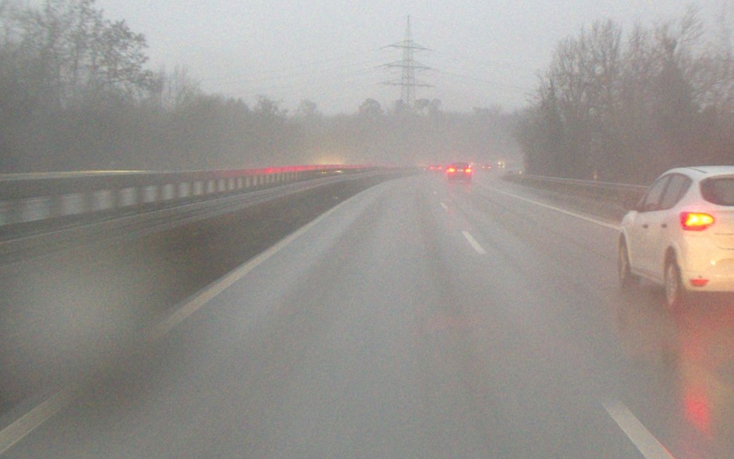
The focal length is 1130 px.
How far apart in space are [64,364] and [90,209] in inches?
228

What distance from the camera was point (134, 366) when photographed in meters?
8.51

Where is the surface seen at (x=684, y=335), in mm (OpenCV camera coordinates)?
(2805, 890, 9911)

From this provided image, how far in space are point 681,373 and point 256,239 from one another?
12332 mm

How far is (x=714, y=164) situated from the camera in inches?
424

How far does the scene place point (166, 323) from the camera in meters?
10.6

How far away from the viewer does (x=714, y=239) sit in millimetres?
10211

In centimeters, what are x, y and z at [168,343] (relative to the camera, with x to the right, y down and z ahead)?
(-165, 90, 962)

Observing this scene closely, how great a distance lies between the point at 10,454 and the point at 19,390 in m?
1.42

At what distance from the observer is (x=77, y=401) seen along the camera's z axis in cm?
731

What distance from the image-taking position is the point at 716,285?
397 inches

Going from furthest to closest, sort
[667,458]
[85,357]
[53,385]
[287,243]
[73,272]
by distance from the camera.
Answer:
[287,243], [73,272], [85,357], [53,385], [667,458]

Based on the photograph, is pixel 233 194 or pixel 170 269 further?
pixel 233 194

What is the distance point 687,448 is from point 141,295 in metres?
7.45

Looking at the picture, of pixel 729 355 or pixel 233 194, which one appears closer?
pixel 729 355

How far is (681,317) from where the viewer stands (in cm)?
1011

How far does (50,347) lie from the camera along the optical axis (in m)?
9.09

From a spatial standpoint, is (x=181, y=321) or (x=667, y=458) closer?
(x=667, y=458)

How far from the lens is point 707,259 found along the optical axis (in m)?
10.2

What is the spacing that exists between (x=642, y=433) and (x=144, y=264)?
1003cm

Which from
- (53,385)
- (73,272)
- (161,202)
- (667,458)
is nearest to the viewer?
(667,458)

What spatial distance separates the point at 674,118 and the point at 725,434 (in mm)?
46811

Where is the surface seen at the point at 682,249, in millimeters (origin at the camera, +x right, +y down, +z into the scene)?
(2858, 176, 10123)
